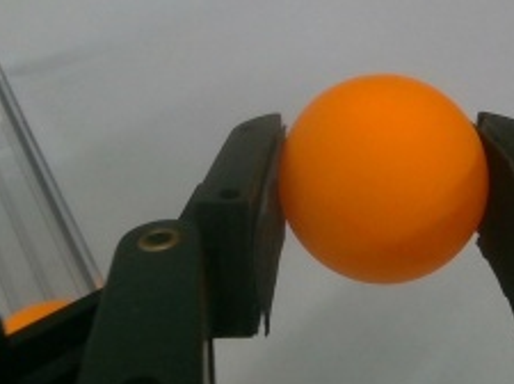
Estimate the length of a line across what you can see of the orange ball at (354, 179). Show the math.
True size: about 3.6 cm
Endpoints: (279, 179), (487, 179)
Size in pixels = 487 - 279 = 208 px
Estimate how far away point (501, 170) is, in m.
0.083
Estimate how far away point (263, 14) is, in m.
0.269
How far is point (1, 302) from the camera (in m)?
0.171
